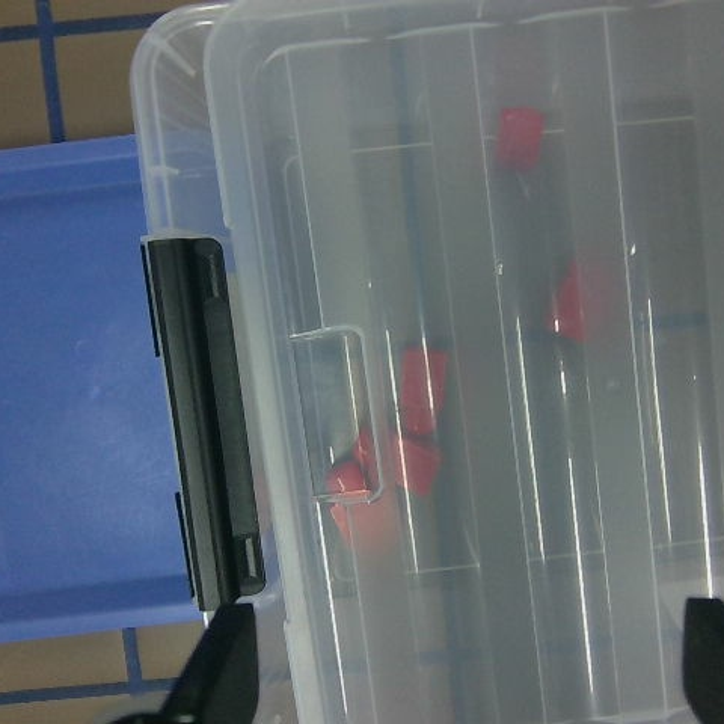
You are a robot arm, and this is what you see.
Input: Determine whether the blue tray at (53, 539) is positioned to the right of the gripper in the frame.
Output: no
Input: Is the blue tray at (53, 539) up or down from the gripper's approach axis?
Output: down
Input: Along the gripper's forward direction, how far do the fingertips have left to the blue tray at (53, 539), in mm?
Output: 330 millimeters
